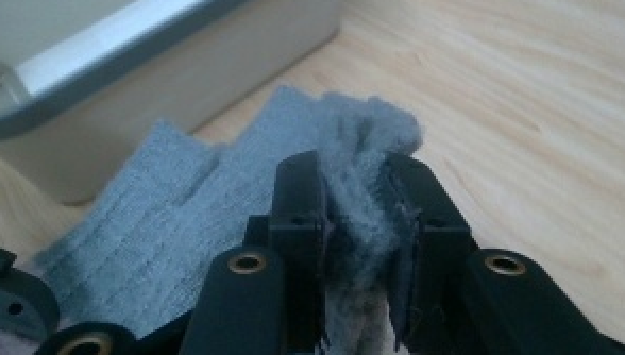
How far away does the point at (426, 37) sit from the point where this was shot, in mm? 347 millimetres.
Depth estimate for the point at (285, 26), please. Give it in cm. 31.0 centimetres.
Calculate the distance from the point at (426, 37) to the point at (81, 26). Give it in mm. 289 millimetres.
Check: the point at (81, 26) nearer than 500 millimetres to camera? Yes.
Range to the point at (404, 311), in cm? 8.2 centimetres.
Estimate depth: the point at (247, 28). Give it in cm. 28.6 centimetres.
